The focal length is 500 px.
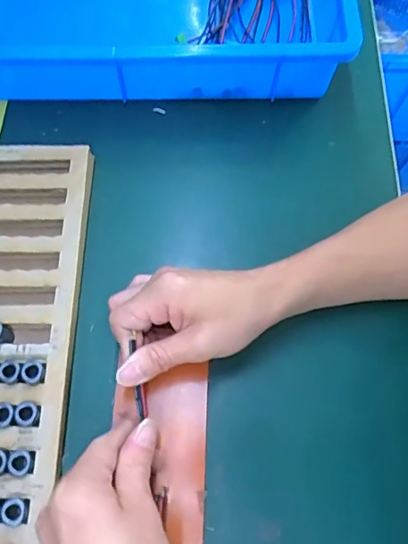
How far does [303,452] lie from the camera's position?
414 millimetres

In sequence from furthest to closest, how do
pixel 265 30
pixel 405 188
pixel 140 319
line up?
pixel 405 188
pixel 265 30
pixel 140 319

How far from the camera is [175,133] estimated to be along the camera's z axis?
504mm

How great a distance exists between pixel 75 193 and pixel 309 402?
0.882 ft

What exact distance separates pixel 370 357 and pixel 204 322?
6.22 inches

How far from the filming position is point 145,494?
1.003 ft

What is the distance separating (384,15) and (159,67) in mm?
968

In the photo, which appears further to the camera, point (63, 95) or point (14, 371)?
point (63, 95)

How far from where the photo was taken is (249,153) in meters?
0.512

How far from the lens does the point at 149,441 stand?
33.5 centimetres

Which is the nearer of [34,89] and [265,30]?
[34,89]

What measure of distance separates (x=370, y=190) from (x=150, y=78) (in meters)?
0.249

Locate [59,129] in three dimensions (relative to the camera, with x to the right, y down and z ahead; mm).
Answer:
(-147, -146, 490)

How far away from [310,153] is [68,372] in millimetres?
316

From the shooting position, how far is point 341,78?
0.488 m

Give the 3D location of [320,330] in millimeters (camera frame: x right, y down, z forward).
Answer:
(98, 48, 430)

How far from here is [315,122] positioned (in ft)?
1.633

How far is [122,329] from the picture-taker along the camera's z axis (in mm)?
357

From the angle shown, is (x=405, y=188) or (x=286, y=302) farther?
(x=405, y=188)

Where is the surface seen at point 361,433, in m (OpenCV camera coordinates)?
(0.125, 0.129, 0.416)

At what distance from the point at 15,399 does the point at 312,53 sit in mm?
377

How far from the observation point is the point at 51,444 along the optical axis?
364mm

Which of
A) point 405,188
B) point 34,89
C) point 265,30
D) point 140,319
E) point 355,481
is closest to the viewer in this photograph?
point 140,319
